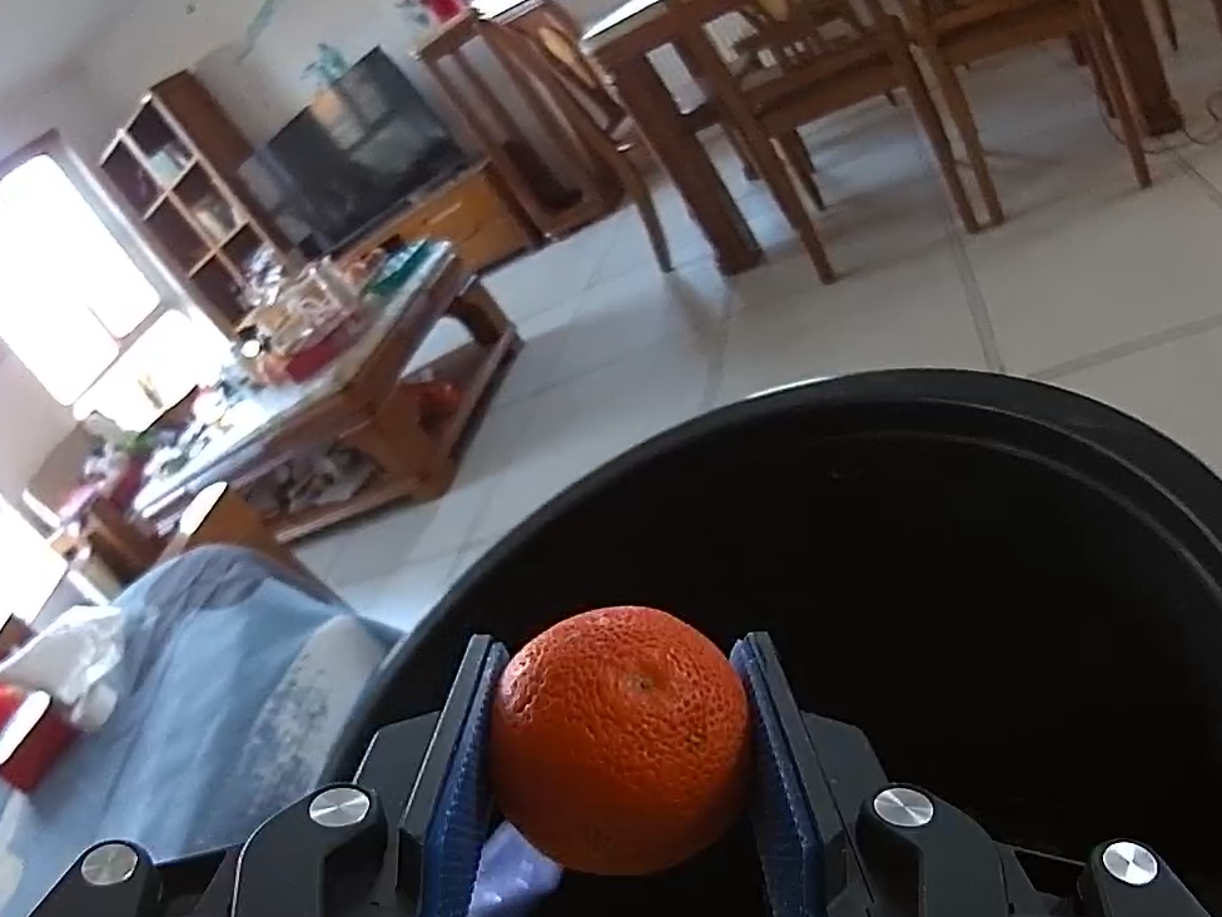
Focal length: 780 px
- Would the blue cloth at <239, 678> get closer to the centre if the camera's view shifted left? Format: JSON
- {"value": "yes"}
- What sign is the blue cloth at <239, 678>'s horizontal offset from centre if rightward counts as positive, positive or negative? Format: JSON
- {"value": "negative"}
